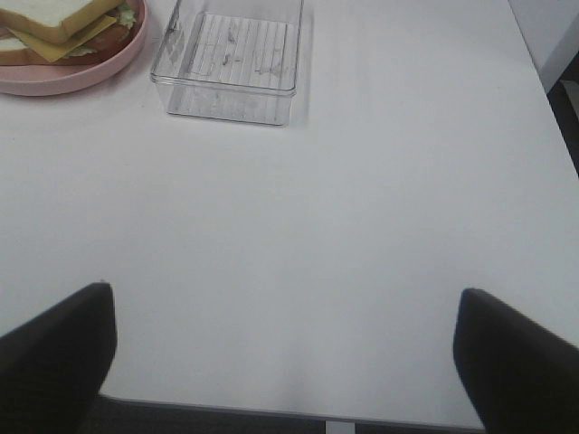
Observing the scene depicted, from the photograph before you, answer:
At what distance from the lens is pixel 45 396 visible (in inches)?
3.41

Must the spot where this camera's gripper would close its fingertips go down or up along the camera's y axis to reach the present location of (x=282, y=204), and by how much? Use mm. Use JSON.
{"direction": "up", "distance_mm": 28}

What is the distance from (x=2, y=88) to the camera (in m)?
0.422

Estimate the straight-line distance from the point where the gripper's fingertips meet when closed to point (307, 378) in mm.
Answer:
212

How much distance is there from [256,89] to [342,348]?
9.05 inches

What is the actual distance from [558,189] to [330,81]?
245mm

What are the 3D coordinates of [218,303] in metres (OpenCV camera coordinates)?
(-0.053, 0.076, 0.337)

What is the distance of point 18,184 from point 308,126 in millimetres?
261

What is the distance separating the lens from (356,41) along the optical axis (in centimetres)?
53.0

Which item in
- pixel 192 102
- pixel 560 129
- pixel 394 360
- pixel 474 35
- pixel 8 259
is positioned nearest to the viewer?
pixel 394 360

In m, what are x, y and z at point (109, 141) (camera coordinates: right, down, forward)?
(-0.165, -0.055, 0.418)

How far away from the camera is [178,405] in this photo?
11.67 inches

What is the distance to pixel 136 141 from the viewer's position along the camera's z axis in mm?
420

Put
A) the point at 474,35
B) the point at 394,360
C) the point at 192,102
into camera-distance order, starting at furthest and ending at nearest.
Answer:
the point at 474,35, the point at 192,102, the point at 394,360

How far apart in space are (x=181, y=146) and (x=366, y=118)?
186 mm

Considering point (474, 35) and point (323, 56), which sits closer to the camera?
point (323, 56)

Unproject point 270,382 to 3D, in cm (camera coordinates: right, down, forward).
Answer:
(-1.3, 12.3, 30.8)

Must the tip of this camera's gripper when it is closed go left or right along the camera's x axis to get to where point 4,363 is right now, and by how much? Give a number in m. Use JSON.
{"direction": "left", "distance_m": 0.048}

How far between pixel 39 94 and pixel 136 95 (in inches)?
3.39

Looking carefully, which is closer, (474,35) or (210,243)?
(210,243)

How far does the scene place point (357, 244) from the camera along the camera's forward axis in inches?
14.74

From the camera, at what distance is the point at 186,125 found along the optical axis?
43.6 cm

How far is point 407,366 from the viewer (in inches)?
12.65

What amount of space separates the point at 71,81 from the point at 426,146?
1.130ft

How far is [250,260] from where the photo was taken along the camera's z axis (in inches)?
14.13

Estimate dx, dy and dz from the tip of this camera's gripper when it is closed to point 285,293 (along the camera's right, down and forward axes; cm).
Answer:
(-0.4, 3.9, 22.5)

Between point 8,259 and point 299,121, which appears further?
point 299,121
